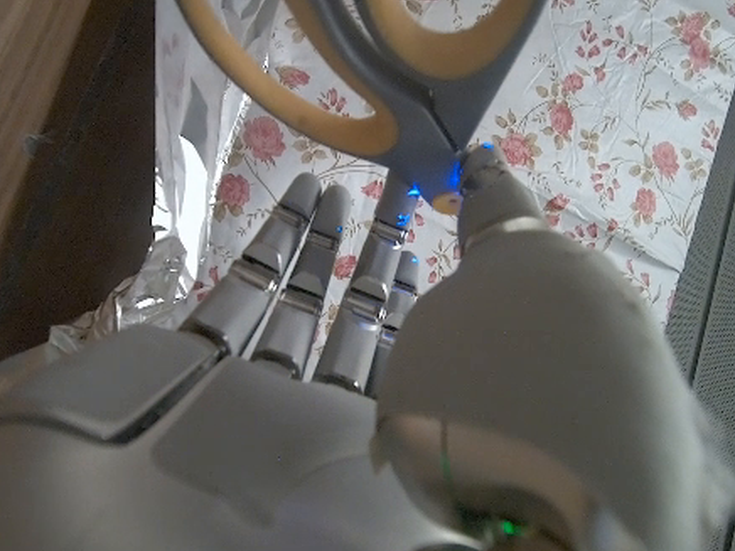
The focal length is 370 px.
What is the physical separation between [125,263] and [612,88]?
835 millimetres

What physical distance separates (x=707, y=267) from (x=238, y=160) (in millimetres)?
1648

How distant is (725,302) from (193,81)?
1.708 m

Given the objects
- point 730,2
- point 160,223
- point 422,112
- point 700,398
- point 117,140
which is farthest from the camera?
point 700,398

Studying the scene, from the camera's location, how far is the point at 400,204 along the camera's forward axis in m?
0.143

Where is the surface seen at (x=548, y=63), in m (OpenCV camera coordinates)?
(0.323, -0.348, 0.685)

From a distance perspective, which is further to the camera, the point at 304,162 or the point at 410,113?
the point at 304,162

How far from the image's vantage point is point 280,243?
0.134m

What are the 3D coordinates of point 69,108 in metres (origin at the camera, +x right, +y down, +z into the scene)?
(-0.208, -0.107, 0.269)

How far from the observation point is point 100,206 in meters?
0.342

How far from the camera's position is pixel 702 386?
1260mm

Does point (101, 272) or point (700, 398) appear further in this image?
point (700, 398)

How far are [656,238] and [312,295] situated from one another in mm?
811

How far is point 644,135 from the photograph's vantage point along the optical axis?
714mm

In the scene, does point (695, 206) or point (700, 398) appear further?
point (700, 398)

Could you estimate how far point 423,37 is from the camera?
0.090 metres

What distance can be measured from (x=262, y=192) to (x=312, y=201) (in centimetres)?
44.9

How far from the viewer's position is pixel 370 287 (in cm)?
13.3

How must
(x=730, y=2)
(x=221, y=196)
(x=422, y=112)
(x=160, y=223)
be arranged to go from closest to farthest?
(x=422, y=112), (x=160, y=223), (x=221, y=196), (x=730, y=2)

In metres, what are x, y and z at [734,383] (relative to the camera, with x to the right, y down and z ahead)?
(1.174, 0.321, 1.178)

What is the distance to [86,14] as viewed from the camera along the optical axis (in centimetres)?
25.8

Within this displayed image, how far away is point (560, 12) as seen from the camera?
2.279 feet

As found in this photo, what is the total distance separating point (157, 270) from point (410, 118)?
22.2 centimetres
